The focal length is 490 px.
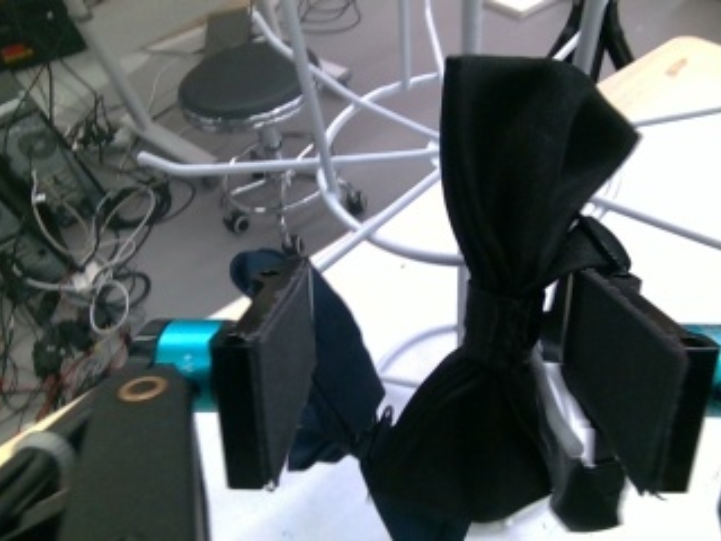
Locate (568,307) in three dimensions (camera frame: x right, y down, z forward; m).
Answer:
(0.045, 0.008, 0.102)

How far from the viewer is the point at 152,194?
1.531m

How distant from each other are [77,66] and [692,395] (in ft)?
8.529

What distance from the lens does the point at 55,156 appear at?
1385mm

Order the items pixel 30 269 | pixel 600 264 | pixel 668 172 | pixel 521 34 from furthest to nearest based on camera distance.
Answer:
pixel 521 34
pixel 30 269
pixel 668 172
pixel 600 264

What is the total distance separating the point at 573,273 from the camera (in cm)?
9.8

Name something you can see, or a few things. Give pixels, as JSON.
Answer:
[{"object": "black fabric bow tie", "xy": [519, 280]}]

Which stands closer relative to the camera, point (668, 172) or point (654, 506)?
point (654, 506)

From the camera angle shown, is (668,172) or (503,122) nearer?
(503,122)

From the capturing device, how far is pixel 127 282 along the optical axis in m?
1.340

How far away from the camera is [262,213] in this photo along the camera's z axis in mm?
1315

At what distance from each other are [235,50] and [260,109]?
0.248 metres

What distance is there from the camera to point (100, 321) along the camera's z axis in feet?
4.207

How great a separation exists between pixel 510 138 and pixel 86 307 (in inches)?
55.64

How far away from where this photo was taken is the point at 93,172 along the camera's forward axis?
5.391ft

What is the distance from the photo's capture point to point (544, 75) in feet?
0.281

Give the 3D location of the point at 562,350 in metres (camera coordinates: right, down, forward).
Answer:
(0.046, 0.018, 0.108)

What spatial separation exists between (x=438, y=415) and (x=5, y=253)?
4.795ft
